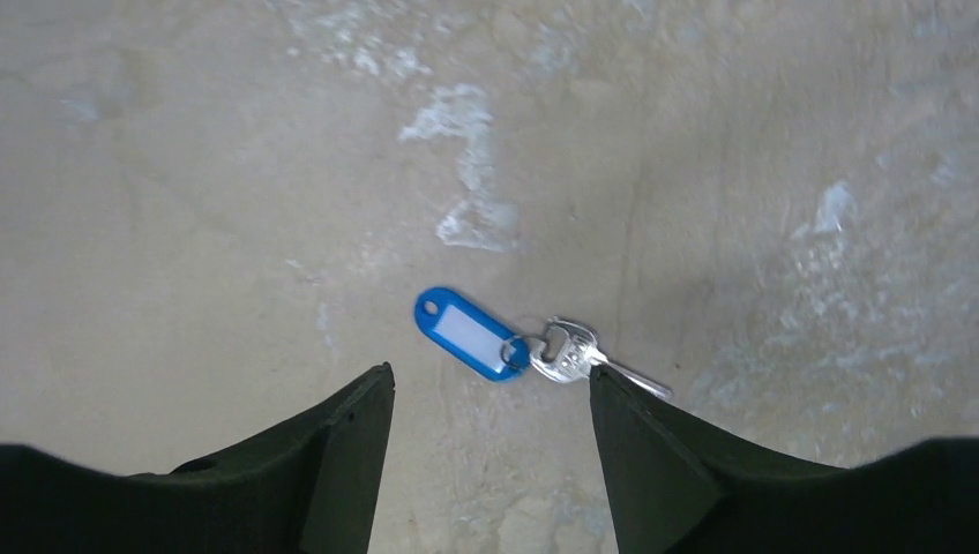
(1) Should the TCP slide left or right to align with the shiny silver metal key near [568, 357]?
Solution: The side of the gripper that the shiny silver metal key near [568, 357] is on is the right.
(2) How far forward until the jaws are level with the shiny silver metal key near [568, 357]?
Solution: The fingertips would draw level with the shiny silver metal key near [568, 357] after a forward move of 3.5 cm.
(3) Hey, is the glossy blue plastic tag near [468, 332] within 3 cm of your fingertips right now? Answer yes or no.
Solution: No
